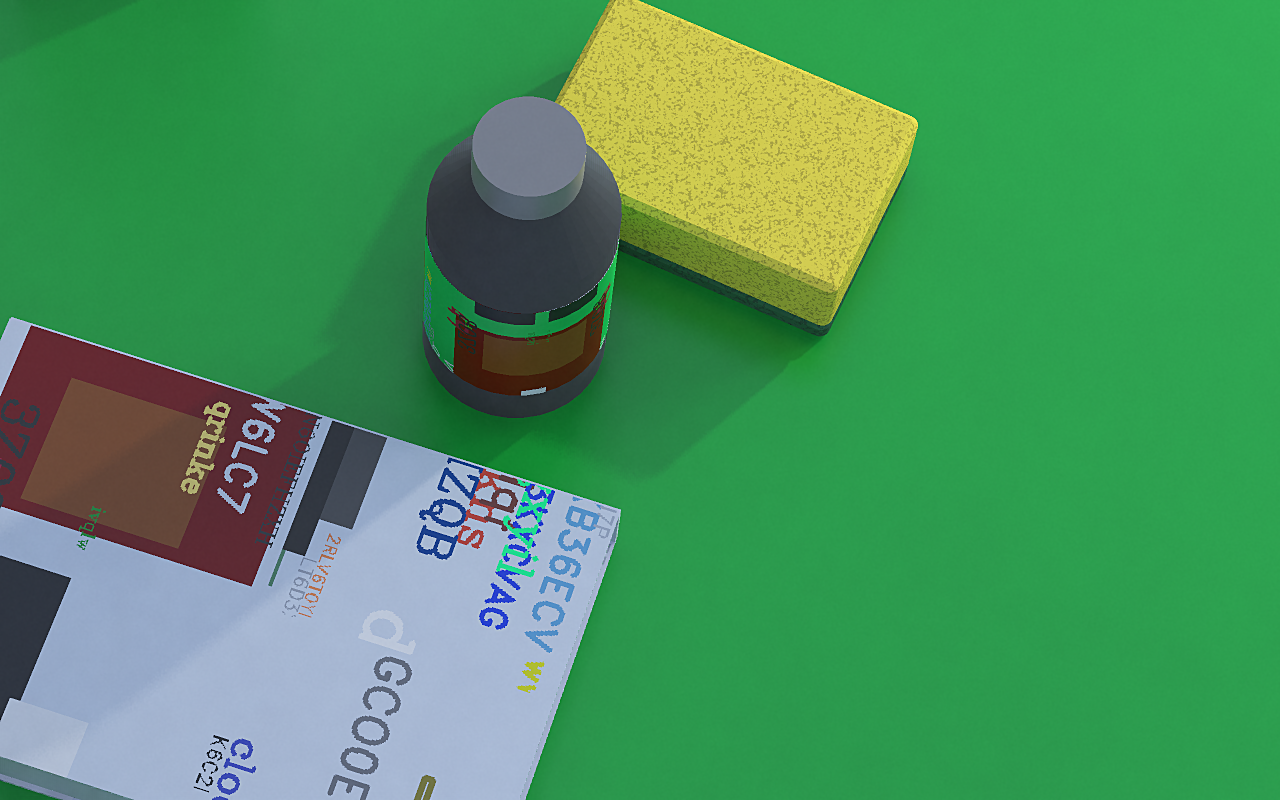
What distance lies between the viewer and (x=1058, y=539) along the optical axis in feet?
3.725

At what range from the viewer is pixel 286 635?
1.086m

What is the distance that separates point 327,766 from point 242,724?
1.01 inches

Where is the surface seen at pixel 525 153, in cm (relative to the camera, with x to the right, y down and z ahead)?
(-3.0, -6.5, 105.1)

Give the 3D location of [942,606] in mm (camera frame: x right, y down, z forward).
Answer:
(85, 58, 1124)

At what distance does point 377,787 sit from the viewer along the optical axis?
1.069m

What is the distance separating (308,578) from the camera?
1094mm

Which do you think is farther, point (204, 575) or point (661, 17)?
point (661, 17)

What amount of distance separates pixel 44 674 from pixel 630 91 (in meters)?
0.238

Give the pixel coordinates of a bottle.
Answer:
(520, 261)

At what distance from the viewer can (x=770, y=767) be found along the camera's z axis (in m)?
1.100

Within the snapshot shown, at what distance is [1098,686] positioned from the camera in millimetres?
1117

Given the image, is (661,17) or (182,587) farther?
(661,17)

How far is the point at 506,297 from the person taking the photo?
3.522ft

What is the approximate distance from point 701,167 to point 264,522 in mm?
163

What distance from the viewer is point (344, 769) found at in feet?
3.514

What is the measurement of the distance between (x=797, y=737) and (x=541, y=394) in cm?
12.1
